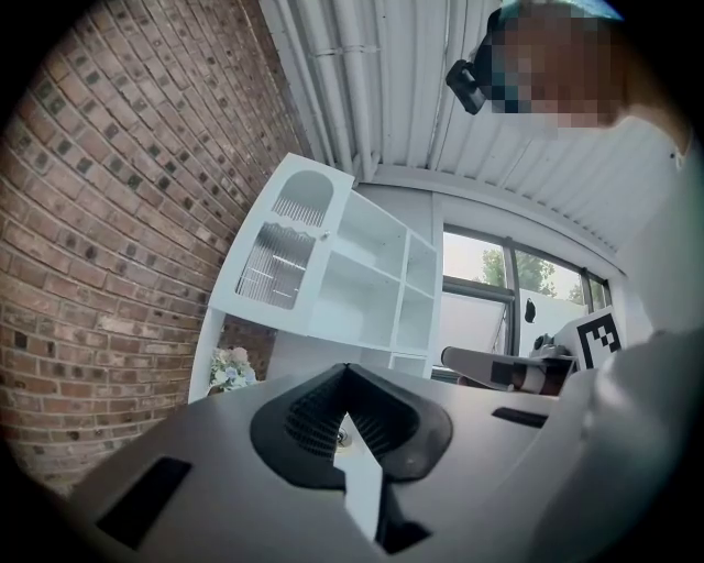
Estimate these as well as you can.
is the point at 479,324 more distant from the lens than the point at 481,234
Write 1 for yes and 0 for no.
0

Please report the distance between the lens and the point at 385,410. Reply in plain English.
6.8 centimeters or so.

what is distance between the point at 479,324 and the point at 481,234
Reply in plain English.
The distance is about 100.5 centimeters.

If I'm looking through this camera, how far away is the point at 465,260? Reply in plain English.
The depth is 152.6 centimeters.

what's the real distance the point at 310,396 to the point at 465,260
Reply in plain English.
About 192.5 centimeters.

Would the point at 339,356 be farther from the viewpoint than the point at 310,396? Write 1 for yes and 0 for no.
1

